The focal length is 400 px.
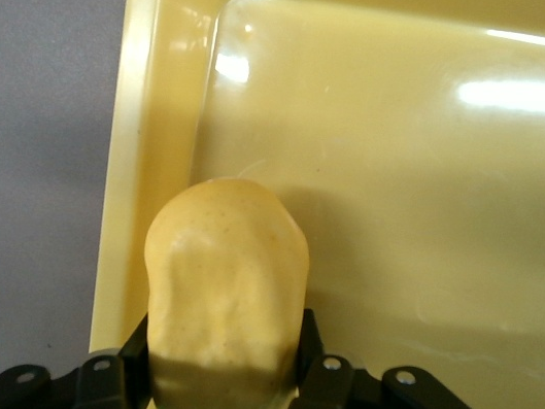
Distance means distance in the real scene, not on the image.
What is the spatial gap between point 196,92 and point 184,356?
109 millimetres

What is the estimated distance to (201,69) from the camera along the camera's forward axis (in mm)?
169

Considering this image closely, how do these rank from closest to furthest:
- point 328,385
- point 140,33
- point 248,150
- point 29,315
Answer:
point 328,385 → point 140,33 → point 248,150 → point 29,315

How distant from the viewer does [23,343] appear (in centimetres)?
22.7

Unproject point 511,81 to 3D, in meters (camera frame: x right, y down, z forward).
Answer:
(0.087, -0.045, 0.147)

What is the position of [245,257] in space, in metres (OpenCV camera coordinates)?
(-0.008, 0.015, 0.113)

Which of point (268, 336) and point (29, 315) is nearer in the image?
point (268, 336)

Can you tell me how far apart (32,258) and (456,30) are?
231 mm

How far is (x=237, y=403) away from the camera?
114 millimetres

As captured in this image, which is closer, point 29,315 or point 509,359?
point 509,359

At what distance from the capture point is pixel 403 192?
0.530ft

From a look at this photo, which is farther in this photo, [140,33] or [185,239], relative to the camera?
[140,33]

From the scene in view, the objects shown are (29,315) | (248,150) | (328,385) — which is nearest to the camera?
(328,385)

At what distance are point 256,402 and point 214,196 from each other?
0.199ft

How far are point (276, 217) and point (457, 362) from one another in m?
0.109

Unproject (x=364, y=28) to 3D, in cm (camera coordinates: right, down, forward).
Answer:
(3.5, -6.8, 15.4)

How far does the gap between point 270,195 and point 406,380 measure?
0.065m

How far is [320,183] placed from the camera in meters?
0.168

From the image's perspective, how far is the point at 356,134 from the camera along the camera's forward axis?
161 millimetres

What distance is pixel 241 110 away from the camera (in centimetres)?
17.0

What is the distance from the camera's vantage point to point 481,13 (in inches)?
5.64

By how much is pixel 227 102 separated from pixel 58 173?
9.9 cm

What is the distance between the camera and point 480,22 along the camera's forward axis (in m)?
0.145
